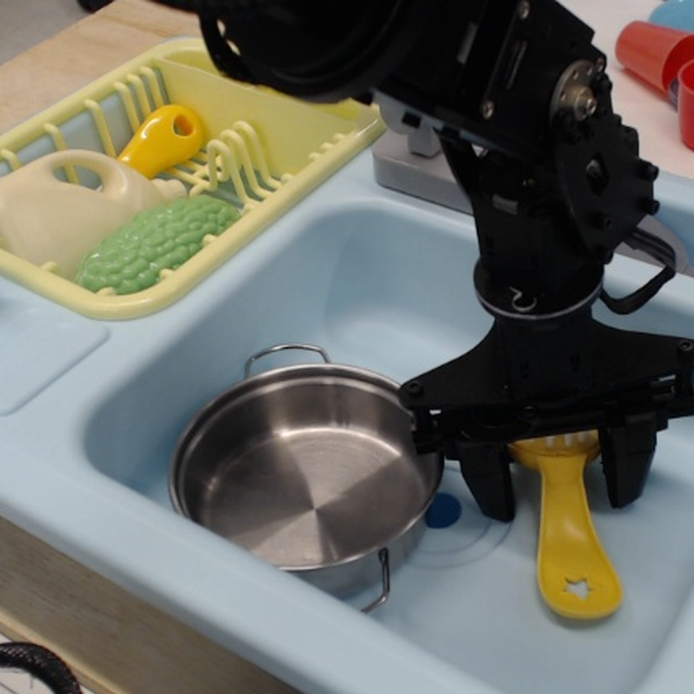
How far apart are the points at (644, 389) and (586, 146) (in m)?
0.11
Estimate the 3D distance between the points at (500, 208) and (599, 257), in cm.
3.1
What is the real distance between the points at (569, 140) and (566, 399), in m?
0.10
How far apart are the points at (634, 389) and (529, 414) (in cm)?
3.7
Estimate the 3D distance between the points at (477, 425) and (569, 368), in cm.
4.2
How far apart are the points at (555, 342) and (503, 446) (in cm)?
5.1
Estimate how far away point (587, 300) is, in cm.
28.9
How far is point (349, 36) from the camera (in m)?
0.17
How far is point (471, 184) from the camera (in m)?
0.28
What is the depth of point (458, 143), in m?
0.28
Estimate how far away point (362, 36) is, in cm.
17.6
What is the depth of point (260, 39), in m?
0.19
